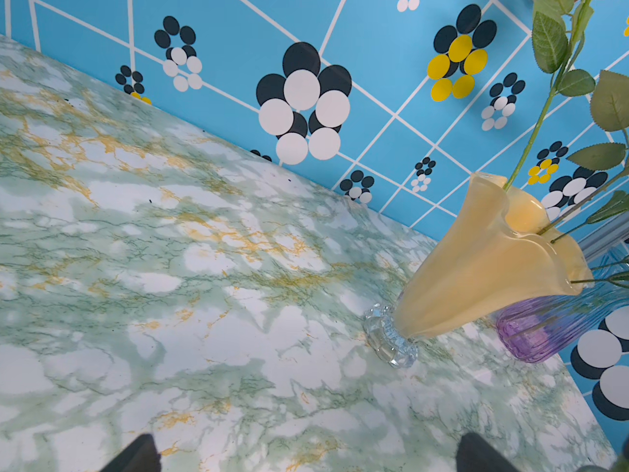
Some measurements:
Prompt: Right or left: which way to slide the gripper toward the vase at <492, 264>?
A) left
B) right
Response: B)

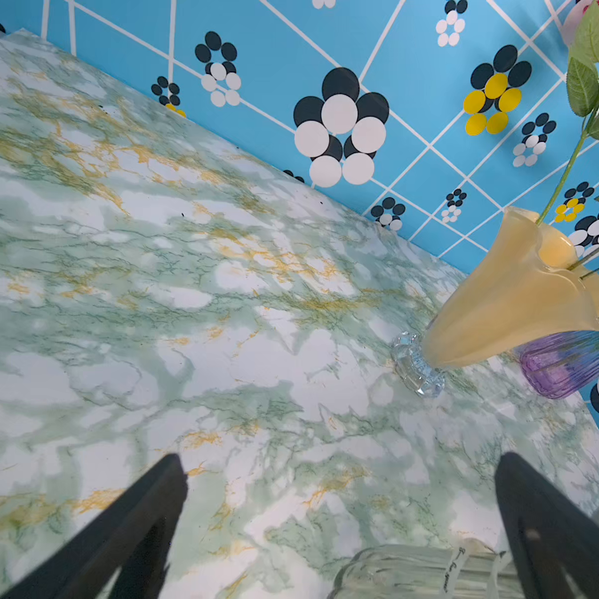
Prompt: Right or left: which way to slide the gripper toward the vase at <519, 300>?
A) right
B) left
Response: A)

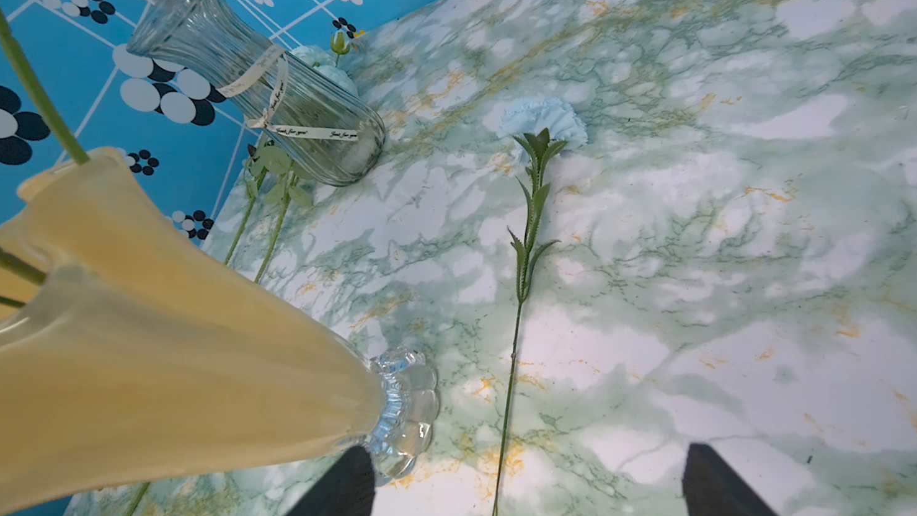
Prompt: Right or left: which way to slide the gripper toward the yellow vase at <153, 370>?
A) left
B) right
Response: A)

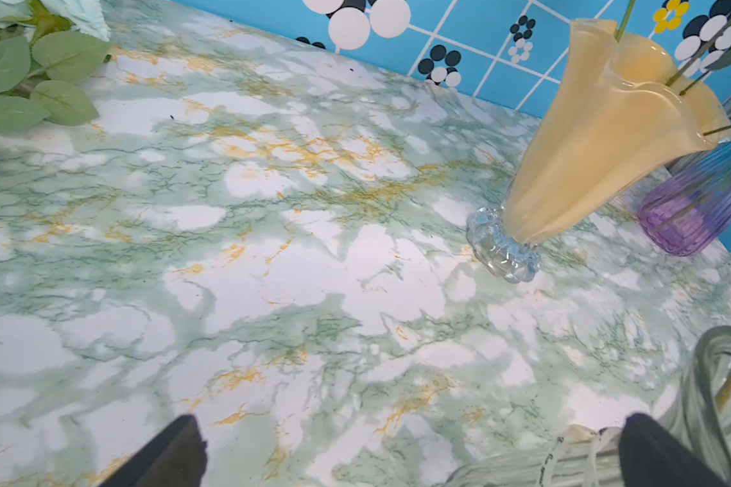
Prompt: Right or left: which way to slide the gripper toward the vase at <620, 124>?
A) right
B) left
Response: A)

